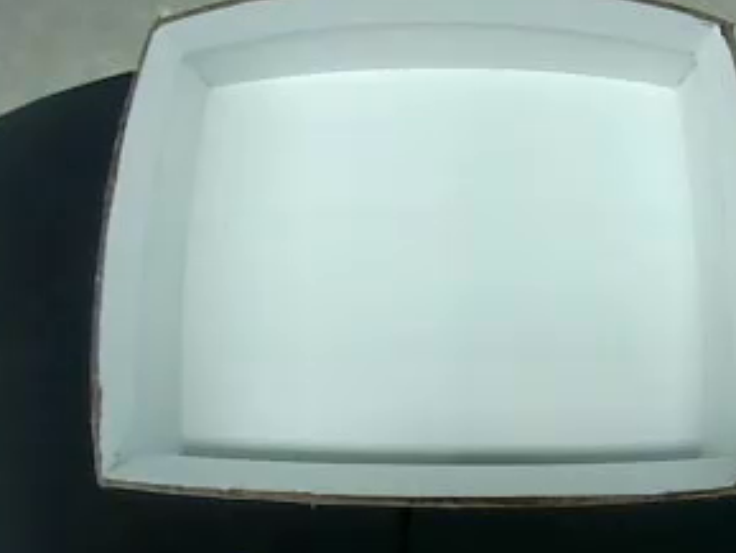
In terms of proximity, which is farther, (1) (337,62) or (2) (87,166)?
(2) (87,166)

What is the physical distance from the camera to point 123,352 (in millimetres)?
300

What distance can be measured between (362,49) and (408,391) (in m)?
0.242

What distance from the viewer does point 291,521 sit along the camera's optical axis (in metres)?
0.340

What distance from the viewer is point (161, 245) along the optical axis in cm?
35.4

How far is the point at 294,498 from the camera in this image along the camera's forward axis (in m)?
0.243

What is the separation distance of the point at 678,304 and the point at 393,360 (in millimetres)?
200

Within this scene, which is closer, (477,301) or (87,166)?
(477,301)

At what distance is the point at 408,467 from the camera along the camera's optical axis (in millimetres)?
303

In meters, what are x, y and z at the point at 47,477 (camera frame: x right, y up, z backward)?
(-0.285, -0.153, -0.381)

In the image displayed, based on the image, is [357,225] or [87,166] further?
[87,166]

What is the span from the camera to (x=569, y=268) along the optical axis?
34.1 cm

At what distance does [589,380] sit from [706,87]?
0.223 meters

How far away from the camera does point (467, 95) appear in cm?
37.6

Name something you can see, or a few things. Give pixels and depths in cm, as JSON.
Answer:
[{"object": "white box", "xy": [434, 251], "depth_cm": 35.7}]

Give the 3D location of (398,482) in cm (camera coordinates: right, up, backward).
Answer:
(1.4, -10.5, -25.9)

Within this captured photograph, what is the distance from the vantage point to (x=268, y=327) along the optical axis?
364mm

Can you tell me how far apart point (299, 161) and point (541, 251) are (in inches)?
7.14
